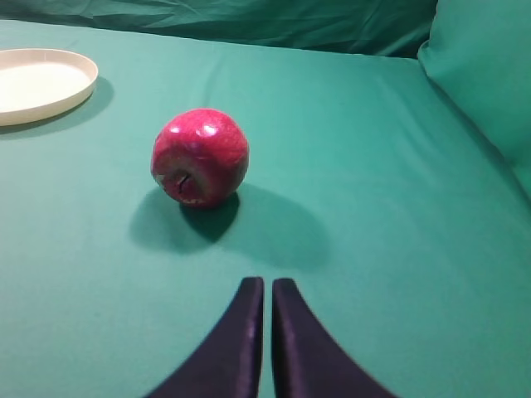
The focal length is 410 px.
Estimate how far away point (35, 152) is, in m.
0.400
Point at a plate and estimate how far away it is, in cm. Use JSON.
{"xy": [41, 87], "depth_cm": 50.1}
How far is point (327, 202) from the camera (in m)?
0.366
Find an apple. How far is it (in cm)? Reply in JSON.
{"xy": [200, 157], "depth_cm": 29.9}
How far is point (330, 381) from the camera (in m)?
0.070
